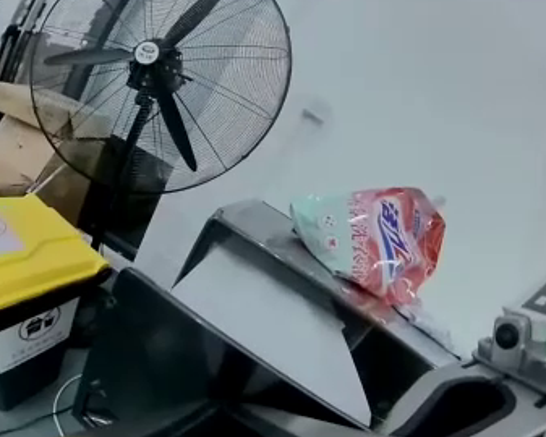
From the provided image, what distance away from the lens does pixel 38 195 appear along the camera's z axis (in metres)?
0.746

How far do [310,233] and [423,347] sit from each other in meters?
0.229

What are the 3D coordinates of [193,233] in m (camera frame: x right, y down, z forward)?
(-0.337, 0.058, 1.016)

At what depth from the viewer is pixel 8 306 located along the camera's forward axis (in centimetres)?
26.5

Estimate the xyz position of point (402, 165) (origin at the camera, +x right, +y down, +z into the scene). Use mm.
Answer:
(521, -225, 995)

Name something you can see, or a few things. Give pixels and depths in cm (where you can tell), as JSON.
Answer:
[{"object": "tilted white panel", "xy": [276, 319]}, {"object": "large floor fan", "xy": [161, 73], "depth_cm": 66.9}]

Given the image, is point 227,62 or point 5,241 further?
point 227,62

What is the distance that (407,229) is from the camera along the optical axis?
0.424 metres

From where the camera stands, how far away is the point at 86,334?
75.7 cm

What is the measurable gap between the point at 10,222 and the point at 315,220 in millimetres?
673

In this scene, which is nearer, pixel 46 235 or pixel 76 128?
pixel 46 235

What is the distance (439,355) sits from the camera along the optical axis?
0.347 m

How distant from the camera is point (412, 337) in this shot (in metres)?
0.304

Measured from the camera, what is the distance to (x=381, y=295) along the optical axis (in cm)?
39.0

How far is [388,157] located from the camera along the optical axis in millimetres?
993

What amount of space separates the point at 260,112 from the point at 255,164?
27.4 centimetres

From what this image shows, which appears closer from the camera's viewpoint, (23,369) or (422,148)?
(23,369)

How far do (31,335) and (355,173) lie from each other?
118.2 cm
